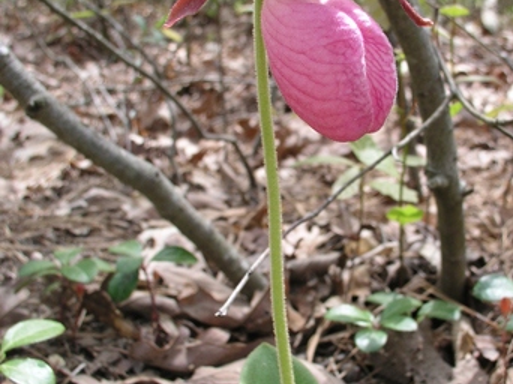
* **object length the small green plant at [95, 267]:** 11 cm
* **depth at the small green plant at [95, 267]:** 42 cm
